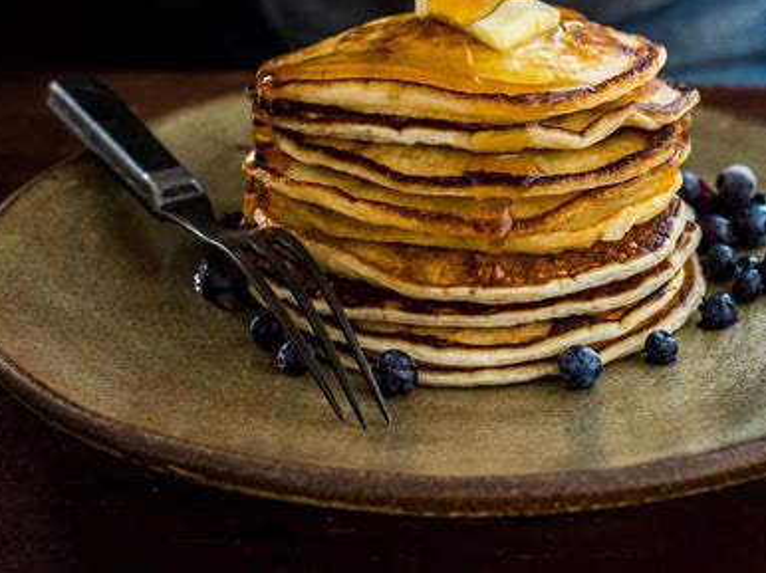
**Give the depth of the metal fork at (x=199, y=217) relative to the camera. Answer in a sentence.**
The metal fork at (x=199, y=217) lies at roughly 66.4 centimeters from the camera.

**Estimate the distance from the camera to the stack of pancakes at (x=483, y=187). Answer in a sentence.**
From the viewpoint of this photo, the stack of pancakes at (x=483, y=187) is 60.7 centimeters away.

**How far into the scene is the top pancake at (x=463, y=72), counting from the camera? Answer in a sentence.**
The top pancake at (x=463, y=72) sits 61.2 centimeters from the camera.

